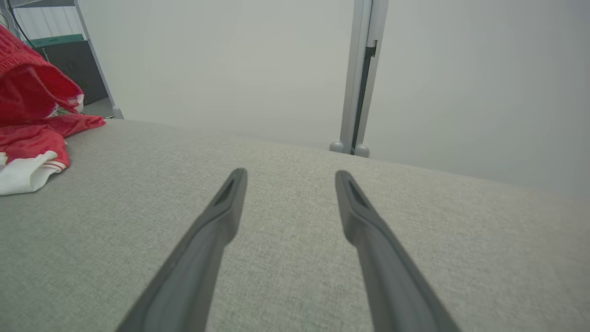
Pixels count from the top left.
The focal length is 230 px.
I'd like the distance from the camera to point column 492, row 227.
Looks like 0.207 m.
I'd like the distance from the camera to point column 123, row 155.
Looks like 0.327 m.
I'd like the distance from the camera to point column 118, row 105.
Looks like 0.933 m.
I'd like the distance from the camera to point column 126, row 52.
Looks like 0.765 m.
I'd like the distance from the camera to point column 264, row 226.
Looks like 0.205 m.
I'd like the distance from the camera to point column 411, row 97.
Looks like 0.507 m.
